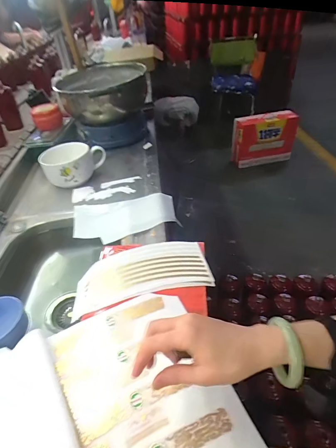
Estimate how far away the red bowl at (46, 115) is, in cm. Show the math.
Edges: (31, 116), (62, 116)
True size ~ 11.2 cm
Apparent size = 62 - 31 = 31 px
Focal length ~ 280 px
Distance from the camera = focal length * true size / apparent size = 280 * 11.2 / 31 = 101.2 cm
